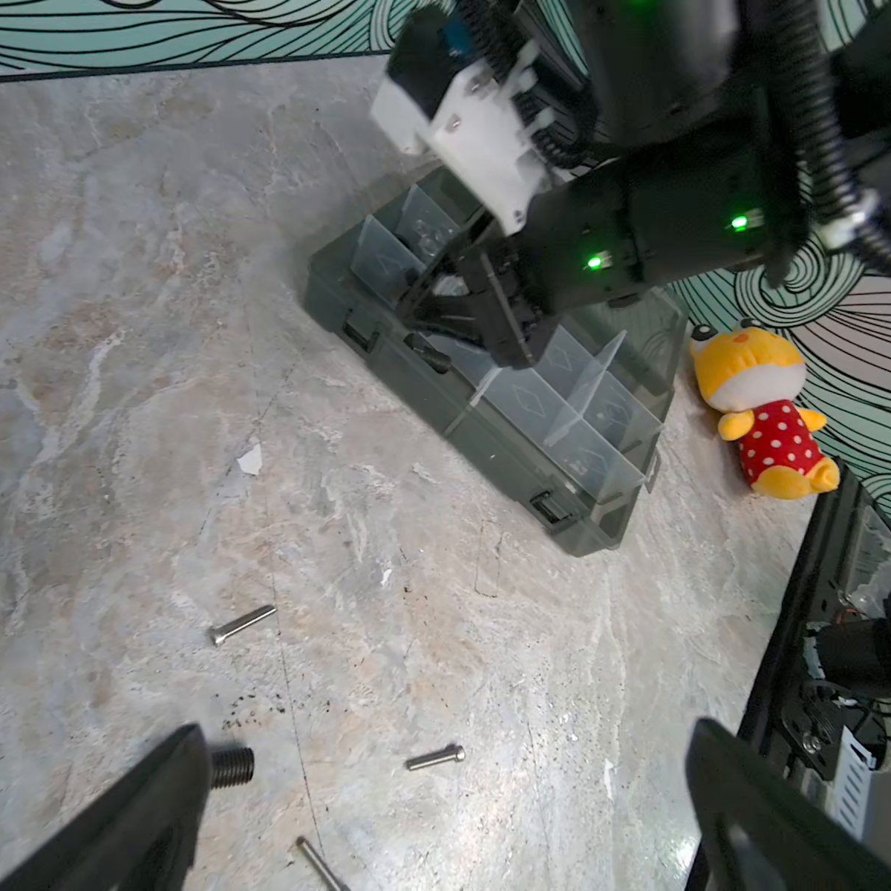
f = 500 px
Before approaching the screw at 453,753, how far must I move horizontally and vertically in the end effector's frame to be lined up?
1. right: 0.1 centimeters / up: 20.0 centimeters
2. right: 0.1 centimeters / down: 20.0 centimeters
2. right: 0.1 centimeters / down: 20.0 centimeters
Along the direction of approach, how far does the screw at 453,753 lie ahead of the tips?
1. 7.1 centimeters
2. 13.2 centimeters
2. 13.2 centimeters
